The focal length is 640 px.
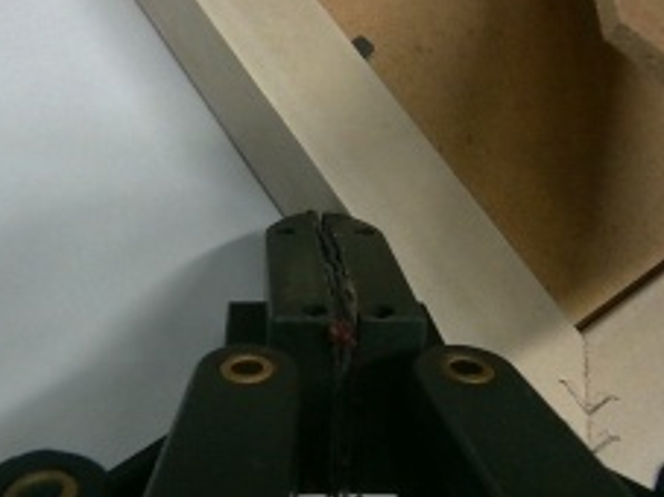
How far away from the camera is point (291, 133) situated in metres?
0.114

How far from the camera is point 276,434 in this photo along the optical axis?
0.062m

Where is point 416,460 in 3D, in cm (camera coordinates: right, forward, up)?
(1.0, 7.4, -2.4)

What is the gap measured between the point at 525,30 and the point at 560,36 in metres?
0.011

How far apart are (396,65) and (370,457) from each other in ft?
0.334

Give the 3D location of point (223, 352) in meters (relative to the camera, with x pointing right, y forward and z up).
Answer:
(-0.013, 0.075, -0.012)

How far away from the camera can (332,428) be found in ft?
0.263

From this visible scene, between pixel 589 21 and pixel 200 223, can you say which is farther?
pixel 589 21

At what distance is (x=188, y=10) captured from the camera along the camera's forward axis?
0.122 meters

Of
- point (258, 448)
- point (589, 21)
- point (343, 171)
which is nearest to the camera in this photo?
point (258, 448)

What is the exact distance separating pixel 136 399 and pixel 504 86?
117mm

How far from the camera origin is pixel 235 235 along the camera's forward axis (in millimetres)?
119

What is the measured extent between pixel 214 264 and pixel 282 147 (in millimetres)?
25

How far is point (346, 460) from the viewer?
8.1 centimetres

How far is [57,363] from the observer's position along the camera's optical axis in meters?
0.098

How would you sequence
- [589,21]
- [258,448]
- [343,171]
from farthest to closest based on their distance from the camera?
[589,21], [343,171], [258,448]

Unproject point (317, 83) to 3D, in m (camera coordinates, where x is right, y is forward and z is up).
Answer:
(-0.003, 0.121, 0.031)

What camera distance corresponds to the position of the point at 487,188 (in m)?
0.148

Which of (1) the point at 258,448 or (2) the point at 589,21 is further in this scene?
(2) the point at 589,21

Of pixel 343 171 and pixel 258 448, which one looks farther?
pixel 343 171

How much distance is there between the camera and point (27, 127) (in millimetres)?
114

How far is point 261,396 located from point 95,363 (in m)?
0.045

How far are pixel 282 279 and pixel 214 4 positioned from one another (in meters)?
0.064
